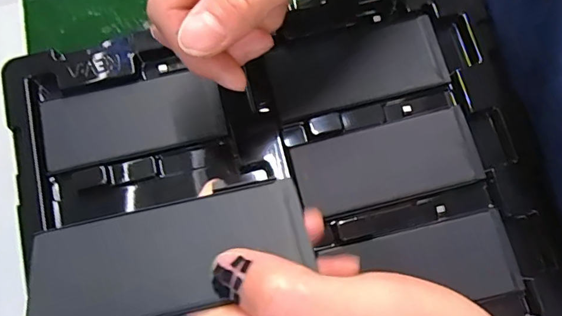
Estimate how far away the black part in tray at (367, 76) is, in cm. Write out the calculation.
Edges: (271, 86), (438, 44)
Actual size ~ 9.9 cm
Size in the image = sqrt((438 - 271)**2 + (86 - 44)**2) = 172 px
Focal length ~ 460 px
Depth = focal length * actual size / size in the image = 460 * 9.9 / 172 = 26.5 cm
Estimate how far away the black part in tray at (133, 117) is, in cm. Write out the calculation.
Edges: (42, 139), (220, 101)
Actual size ~ 10.1 cm
Size in the image = sqrt((220 - 42)**2 + (139 - 101)**2) = 182 px
Depth = focal length * actual size / size in the image = 460 * 10.1 / 182 = 25.5 cm
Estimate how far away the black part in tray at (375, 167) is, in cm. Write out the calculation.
Edges: (297, 185), (473, 141)
Actual size ~ 9.8 cm
Size in the image = sqrt((473 - 297)**2 + (185 - 141)**2) = 181 px
Depth = focal length * actual size / size in the image = 460 * 9.8 / 181 = 24.9 cm
